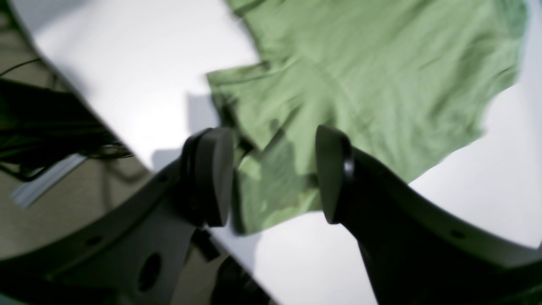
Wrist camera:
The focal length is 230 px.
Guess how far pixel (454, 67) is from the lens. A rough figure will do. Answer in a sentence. From the viewpoint of this photo, pixel (454, 67) is 30cm away.
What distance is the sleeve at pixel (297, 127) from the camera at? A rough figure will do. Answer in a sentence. From the viewpoint of this photo, the sleeve at pixel (297, 127) is 23cm away.
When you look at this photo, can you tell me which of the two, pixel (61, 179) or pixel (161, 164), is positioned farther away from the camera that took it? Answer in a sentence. Out of pixel (61, 179) and pixel (161, 164), the one further from the camera is pixel (61, 179).
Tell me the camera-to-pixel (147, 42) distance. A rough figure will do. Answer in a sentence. The range from the camera to pixel (147, 42) is 17cm.
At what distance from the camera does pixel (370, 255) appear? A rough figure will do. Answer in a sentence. In this image, the depth of pixel (370, 255) is roughly 8cm.
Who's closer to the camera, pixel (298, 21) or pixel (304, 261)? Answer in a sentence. Between pixel (298, 21) and pixel (304, 261), the lens is nearest to pixel (298, 21).
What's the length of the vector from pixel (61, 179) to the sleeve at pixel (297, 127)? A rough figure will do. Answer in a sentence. The segment joining pixel (61, 179) and the sleeve at pixel (297, 127) has a length of 89cm.
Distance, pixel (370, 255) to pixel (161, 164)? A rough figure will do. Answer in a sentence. In the real scene, pixel (370, 255) and pixel (161, 164) are separated by 17cm, point to point.
